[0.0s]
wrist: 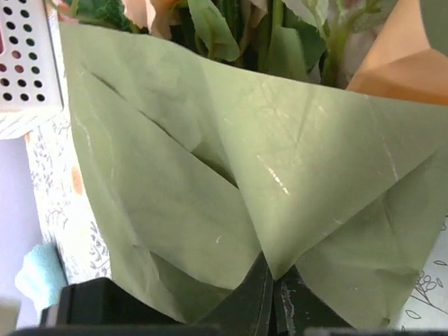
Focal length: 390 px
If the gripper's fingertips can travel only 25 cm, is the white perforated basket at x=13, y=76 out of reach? Yes
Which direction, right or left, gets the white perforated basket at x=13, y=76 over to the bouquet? Right
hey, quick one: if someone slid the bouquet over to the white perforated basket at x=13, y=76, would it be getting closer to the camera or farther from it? Farther
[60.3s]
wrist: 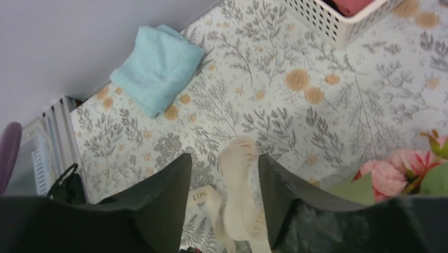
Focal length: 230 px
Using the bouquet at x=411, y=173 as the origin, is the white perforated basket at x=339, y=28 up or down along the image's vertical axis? Up
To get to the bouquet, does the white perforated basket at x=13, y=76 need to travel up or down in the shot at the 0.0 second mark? Down
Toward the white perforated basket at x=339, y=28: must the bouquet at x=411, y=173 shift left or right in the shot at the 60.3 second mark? Left
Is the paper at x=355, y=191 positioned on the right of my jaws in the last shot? Yes
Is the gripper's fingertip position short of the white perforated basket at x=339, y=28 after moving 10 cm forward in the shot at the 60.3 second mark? Yes
